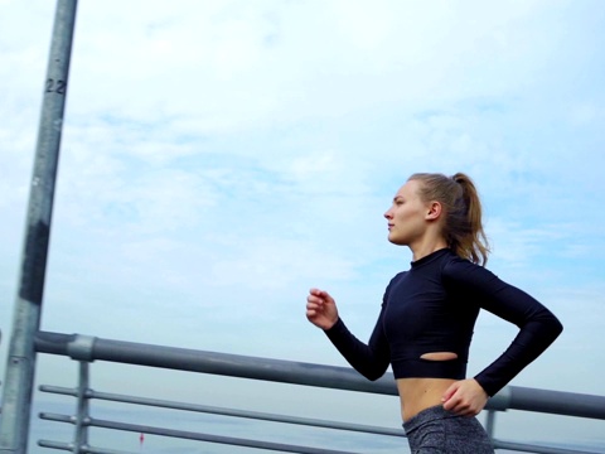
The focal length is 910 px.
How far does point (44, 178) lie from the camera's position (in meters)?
4.61

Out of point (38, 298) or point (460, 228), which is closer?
point (460, 228)

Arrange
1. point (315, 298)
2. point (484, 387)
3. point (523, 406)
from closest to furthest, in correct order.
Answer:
point (484, 387) < point (315, 298) < point (523, 406)

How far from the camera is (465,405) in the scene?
2.91m

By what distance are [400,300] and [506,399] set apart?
132 centimetres

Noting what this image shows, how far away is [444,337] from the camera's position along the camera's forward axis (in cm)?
311

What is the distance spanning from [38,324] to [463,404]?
7.94 ft

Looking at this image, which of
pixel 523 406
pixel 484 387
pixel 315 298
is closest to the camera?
pixel 484 387

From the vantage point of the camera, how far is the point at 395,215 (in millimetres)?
3410

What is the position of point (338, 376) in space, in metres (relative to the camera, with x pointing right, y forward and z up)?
(0.17, 4.32, -0.71)

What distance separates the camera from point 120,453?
454 cm

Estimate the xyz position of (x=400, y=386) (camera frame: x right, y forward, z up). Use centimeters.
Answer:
(34, 321, -56)

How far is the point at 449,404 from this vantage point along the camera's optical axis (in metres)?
2.92

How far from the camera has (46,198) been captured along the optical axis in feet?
15.1

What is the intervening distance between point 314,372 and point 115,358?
39.5 inches

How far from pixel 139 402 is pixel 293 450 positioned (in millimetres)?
794

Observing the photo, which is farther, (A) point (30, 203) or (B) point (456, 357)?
(A) point (30, 203)

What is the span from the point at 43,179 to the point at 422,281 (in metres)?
2.26

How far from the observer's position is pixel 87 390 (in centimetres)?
461

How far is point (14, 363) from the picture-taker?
439 centimetres

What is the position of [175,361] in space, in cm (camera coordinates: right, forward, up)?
(-62, 446, -66)

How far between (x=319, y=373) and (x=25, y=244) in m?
1.61

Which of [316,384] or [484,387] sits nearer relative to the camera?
[484,387]
